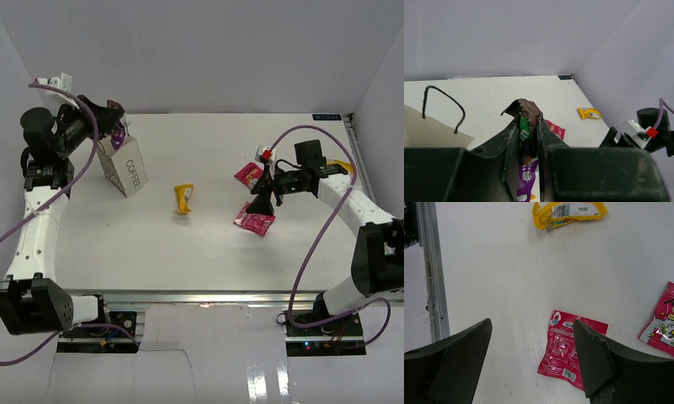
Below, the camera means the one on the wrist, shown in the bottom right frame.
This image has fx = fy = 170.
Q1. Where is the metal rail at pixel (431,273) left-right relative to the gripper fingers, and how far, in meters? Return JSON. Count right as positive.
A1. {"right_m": -0.246}

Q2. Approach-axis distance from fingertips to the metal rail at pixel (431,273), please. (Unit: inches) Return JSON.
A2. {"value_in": 8.5}

